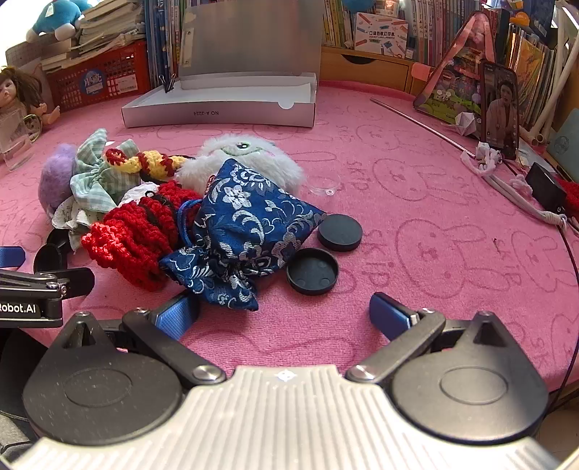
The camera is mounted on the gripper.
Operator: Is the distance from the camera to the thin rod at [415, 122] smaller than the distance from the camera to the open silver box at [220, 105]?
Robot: no
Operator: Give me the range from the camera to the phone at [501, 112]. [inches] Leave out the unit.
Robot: 12.1
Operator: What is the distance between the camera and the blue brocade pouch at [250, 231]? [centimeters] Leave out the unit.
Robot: 15.2
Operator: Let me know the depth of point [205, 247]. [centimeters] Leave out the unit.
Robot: 14.8
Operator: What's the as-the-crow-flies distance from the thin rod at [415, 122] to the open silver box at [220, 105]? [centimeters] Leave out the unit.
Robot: 31.8
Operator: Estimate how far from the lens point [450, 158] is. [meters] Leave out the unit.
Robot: 0.313
